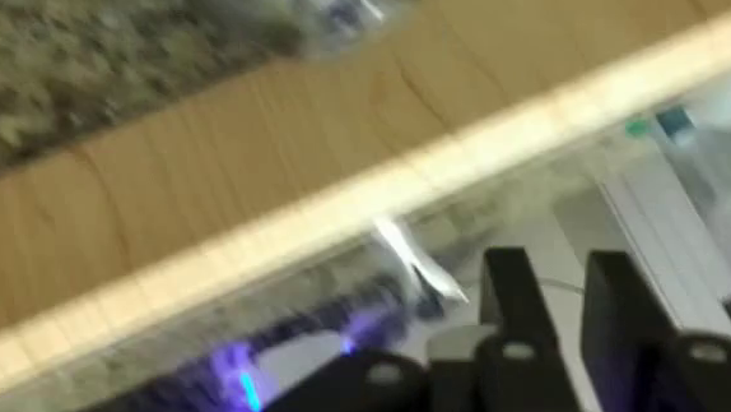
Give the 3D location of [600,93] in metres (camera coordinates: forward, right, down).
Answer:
(0.290, 0.074, -0.035)

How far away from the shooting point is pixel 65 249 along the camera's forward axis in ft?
0.98

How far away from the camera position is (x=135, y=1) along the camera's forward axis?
1.065 ft

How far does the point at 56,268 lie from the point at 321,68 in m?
0.10

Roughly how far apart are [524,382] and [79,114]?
232mm

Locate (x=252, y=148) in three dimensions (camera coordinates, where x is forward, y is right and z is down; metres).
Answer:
(0.298, -0.036, -0.018)

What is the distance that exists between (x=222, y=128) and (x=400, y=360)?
19.4 centimetres

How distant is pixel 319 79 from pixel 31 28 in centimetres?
10.6

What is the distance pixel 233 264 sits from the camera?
0.972ft

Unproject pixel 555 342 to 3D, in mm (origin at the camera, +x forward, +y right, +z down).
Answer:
(134, 28, 20)

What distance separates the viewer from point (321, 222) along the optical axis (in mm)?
294

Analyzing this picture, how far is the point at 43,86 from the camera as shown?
320 mm

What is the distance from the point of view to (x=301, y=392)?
0.12m

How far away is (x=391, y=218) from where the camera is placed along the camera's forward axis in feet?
1.02

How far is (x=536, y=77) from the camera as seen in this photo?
11.39 inches

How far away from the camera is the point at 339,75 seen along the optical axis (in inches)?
11.84
